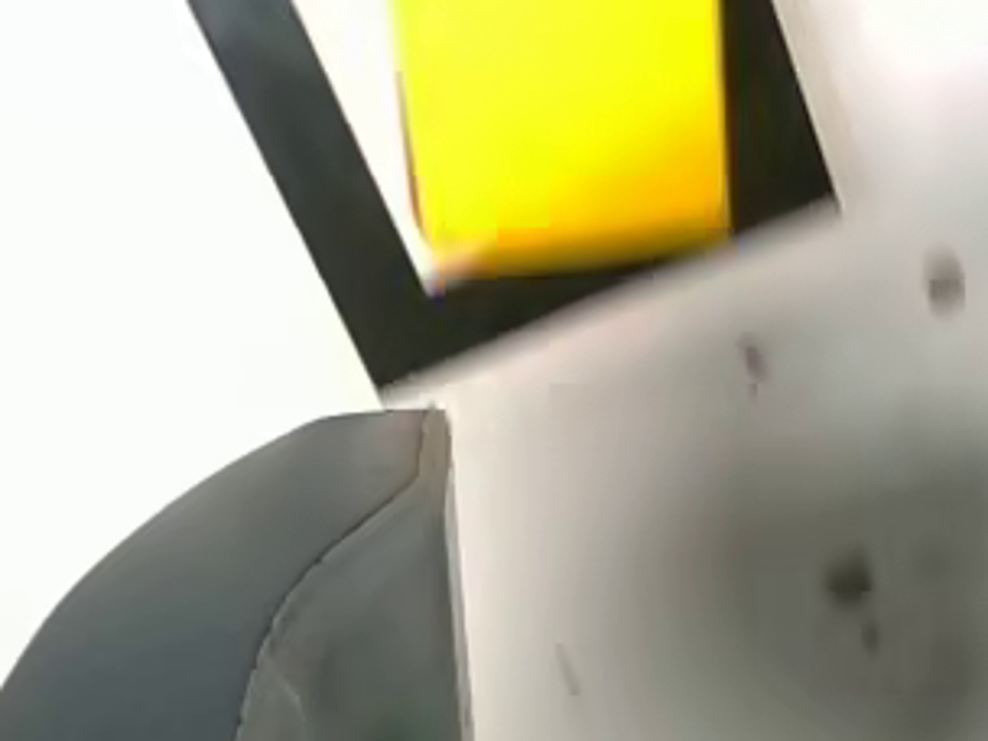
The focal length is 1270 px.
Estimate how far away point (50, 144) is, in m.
0.248
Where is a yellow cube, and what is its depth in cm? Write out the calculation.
Location: (557, 43)
Opposite edges: (405, 98), (718, 63)
Size in the image = sqrt((718 - 405)^2 + (98 - 63)^2) = 315 px
Real size: about 4.7 cm
Distance from the camera = focal length * real size / size in the image = 1270 * 4.7 / 315 = 18.9 cm
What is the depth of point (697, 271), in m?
0.249
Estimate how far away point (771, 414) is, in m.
0.259
